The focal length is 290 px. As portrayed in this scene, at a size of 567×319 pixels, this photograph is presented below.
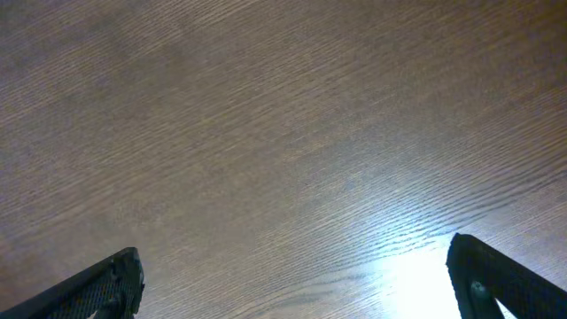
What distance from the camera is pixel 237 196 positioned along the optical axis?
26.6cm

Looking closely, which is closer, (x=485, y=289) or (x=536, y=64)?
(x=485, y=289)

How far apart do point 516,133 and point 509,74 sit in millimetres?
56

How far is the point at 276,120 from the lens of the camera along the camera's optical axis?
0.262 meters

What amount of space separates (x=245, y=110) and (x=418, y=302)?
0.827 ft

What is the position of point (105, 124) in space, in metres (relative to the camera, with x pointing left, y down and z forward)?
(0.156, -0.030, 0.255)

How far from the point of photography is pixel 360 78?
26.2 centimetres

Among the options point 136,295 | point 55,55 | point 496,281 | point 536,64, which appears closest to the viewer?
point 496,281

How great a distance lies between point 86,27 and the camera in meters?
0.247

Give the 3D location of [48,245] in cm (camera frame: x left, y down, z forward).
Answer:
(21.4, 8.0, 26.2)

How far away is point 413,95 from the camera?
0.265m

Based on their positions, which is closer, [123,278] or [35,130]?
[123,278]

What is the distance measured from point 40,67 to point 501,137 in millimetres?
426

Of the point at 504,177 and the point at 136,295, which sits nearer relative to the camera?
the point at 136,295

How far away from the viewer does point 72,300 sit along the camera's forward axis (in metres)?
0.061

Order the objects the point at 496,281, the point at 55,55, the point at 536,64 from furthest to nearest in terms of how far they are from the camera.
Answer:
the point at 536,64 → the point at 55,55 → the point at 496,281

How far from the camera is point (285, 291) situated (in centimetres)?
27.6

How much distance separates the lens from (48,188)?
25.7 centimetres

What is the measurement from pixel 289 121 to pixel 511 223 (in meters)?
0.241

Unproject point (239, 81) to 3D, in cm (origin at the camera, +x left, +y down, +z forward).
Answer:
(3.7, -6.9, 25.7)

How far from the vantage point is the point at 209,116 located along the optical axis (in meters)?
0.259

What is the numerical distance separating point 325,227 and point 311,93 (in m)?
0.125

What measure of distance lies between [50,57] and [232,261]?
24.3 cm
